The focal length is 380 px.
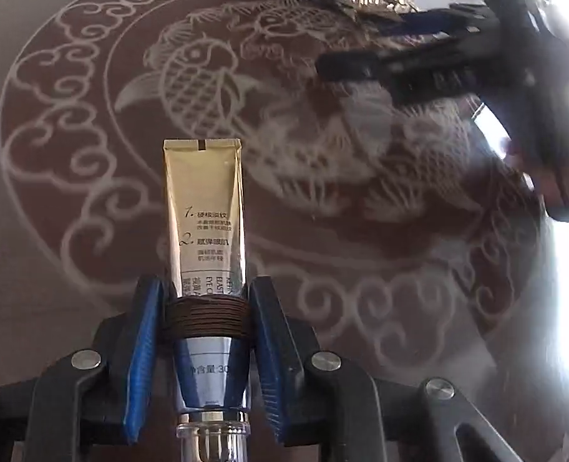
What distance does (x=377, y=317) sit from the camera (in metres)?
0.15

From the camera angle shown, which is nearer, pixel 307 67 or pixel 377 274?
pixel 377 274

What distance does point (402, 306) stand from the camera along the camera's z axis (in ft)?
0.53

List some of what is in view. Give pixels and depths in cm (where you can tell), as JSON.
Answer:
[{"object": "brown cord band", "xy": [206, 315]}, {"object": "gold cosmetic tube", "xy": [205, 214], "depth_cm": 11.7}]

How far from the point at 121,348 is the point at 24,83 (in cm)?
16.3

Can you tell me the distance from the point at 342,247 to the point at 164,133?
0.313 ft

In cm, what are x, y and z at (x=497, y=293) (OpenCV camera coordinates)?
(11.6, 3.5, 18.4)

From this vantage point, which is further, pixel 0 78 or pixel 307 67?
pixel 307 67

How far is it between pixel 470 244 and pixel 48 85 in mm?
238

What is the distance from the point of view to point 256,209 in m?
0.16

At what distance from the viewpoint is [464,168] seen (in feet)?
0.74

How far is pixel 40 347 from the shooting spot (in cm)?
10.7

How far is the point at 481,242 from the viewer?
19.7cm

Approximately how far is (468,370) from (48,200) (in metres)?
0.20

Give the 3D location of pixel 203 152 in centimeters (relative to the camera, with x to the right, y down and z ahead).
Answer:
(-2.7, -2.6, 12.4)

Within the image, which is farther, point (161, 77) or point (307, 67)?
point (307, 67)

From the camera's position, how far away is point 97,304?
12.2 centimetres

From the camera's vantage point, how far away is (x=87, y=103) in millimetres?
162
